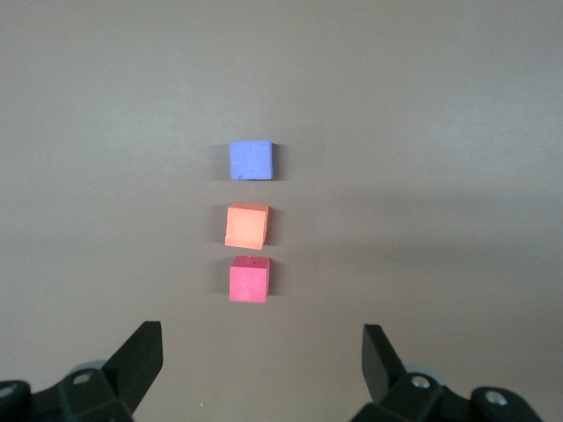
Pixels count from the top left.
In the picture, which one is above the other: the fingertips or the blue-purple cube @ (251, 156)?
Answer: The blue-purple cube @ (251, 156).
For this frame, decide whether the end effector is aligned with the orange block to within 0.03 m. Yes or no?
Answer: No.
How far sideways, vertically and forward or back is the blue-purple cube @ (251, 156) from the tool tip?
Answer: Left by 0.041 m, up by 0.120 m, forward by 0.371 m.
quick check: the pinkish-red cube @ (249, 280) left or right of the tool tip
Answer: Left.
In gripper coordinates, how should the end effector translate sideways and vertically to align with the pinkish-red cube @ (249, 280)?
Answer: Left by 0.047 m, down by 0.080 m.
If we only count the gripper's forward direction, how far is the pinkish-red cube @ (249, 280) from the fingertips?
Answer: Roughly 0.386 m.
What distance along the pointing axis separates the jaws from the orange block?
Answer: Roughly 0.381 m.
